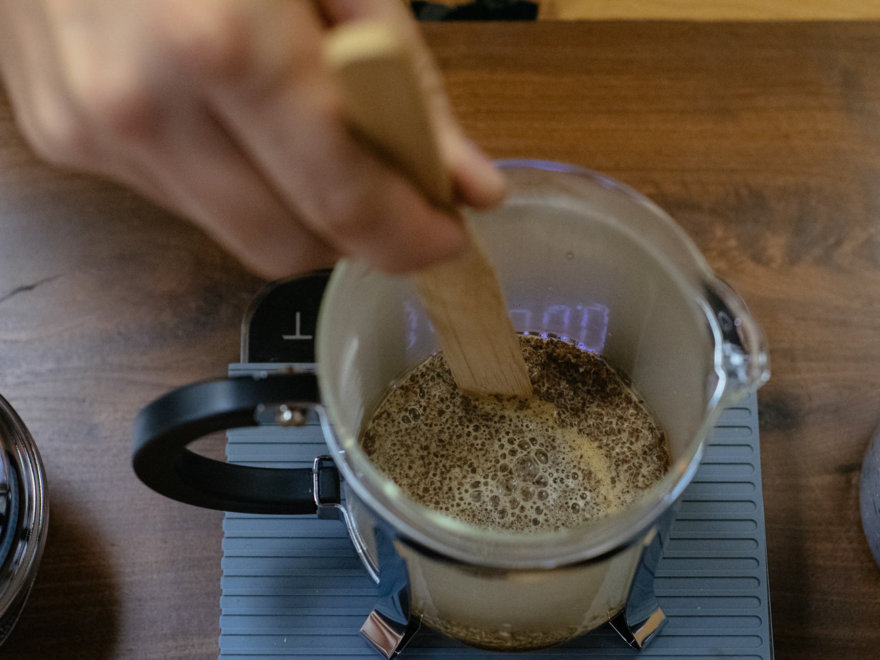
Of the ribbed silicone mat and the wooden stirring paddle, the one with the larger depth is the ribbed silicone mat.
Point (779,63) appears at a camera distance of 50.8 cm.
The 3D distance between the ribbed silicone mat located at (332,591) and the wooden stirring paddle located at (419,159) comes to 16.3 cm.
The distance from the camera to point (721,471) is 44.5 cm.
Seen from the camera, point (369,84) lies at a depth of 28.7 cm.
